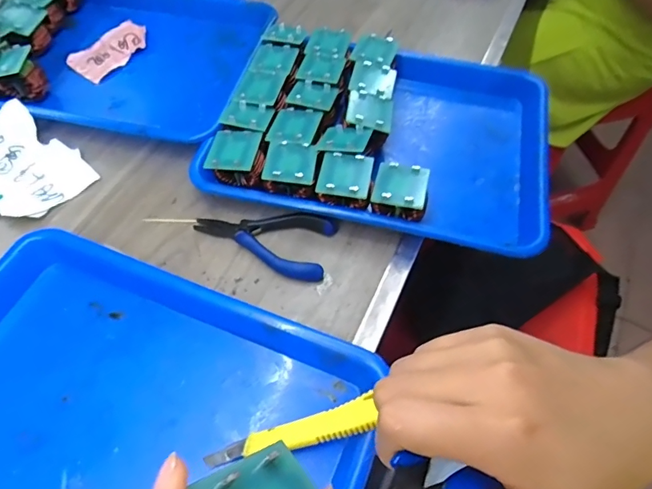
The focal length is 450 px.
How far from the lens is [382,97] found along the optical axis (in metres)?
0.461

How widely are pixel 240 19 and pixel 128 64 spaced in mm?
152

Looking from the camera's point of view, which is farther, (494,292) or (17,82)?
(494,292)

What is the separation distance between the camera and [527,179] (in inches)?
17.49

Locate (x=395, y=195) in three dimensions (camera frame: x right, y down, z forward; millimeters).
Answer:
(59, -42, 386)

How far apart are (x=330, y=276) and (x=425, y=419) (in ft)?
0.810

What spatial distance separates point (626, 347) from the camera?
1238 mm

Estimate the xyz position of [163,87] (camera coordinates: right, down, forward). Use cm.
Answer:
(-19.4, -18.8, 54.2)

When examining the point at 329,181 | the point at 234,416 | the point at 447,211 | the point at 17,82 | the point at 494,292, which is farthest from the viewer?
the point at 494,292

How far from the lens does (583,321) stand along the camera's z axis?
0.665 m

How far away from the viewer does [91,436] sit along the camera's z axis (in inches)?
13.00

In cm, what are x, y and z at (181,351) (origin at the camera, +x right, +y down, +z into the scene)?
(-11.5, 8.5, 36.0)

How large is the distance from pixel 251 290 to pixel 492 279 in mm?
428

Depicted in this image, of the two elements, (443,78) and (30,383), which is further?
(443,78)

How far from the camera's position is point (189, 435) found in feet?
1.081

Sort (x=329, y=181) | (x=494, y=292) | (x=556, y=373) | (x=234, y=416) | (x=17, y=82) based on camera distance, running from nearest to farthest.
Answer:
(x=556, y=373)
(x=234, y=416)
(x=329, y=181)
(x=17, y=82)
(x=494, y=292)

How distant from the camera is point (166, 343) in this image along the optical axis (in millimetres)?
362

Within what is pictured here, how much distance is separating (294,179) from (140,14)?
0.388m

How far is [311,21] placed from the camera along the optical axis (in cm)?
64.0

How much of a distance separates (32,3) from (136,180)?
0.289 m

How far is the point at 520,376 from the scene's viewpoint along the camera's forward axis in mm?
164

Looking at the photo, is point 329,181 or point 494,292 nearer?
point 329,181
